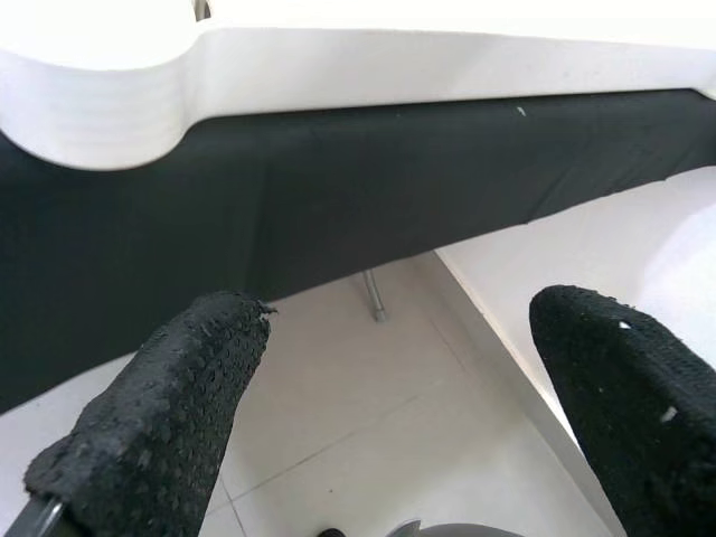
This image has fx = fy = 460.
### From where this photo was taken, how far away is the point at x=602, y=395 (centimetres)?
7.6

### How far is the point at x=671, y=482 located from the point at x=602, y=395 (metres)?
0.017

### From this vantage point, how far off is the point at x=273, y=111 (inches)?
7.3

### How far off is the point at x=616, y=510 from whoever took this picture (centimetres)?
7.4

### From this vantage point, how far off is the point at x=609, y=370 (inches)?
3.0

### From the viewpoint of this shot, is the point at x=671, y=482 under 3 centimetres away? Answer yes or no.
No

